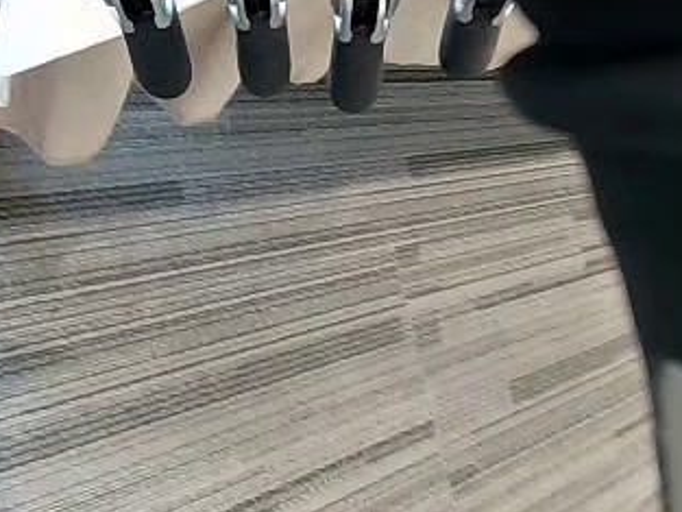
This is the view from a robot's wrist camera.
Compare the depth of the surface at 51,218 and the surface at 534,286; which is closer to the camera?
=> the surface at 51,218
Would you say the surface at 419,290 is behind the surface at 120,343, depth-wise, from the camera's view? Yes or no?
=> yes
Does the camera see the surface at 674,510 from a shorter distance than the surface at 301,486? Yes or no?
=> yes
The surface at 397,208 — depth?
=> 88.3 cm
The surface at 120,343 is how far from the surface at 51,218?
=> 14.3 cm
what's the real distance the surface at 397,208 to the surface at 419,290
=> 11.3 cm
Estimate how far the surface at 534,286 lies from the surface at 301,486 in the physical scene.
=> 47.6 cm
